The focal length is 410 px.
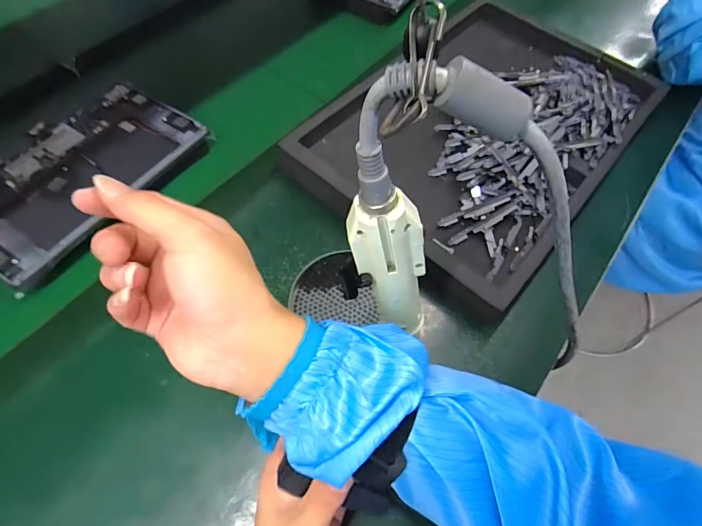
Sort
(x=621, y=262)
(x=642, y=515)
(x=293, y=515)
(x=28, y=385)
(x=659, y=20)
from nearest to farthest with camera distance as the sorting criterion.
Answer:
(x=642, y=515), (x=293, y=515), (x=28, y=385), (x=659, y=20), (x=621, y=262)

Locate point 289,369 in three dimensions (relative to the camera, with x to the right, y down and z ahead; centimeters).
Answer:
(-3.1, 5.4, 20.8)

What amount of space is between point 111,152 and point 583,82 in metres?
0.594

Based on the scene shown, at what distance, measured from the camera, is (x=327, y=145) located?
1.575ft

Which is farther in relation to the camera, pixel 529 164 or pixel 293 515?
pixel 529 164

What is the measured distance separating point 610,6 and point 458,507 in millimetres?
818

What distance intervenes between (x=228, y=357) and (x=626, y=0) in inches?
34.28

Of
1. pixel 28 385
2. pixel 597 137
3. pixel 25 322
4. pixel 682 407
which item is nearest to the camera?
pixel 28 385

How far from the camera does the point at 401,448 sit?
0.224 metres

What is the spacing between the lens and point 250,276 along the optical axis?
210 millimetres

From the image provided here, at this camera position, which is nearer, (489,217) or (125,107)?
(489,217)

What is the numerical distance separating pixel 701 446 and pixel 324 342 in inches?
50.53

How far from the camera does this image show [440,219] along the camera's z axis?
0.432m

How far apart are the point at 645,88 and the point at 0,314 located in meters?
0.795

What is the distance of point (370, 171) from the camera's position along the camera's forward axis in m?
0.199

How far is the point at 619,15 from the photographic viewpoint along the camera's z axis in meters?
0.664

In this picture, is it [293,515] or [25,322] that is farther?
[25,322]

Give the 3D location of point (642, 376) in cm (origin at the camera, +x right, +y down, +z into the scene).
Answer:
(79.7, 30.9, 110.9)

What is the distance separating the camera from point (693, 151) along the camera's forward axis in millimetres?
625

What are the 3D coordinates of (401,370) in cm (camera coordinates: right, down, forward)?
(2.7, 5.6, 21.5)

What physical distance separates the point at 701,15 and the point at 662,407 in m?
1.003

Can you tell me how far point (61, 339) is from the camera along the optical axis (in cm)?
38.2

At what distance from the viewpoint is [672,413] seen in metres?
1.074
